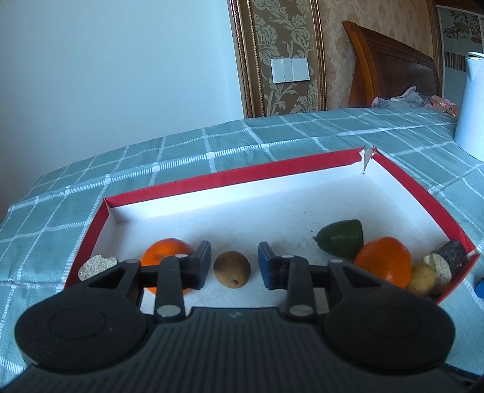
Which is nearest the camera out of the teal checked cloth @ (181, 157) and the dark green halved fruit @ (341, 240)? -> The dark green halved fruit.
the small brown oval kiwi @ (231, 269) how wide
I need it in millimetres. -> 25mm.
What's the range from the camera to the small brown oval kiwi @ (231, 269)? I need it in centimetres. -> 14.5cm.
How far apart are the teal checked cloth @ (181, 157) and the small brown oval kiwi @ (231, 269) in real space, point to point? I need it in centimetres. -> 27.0cm.
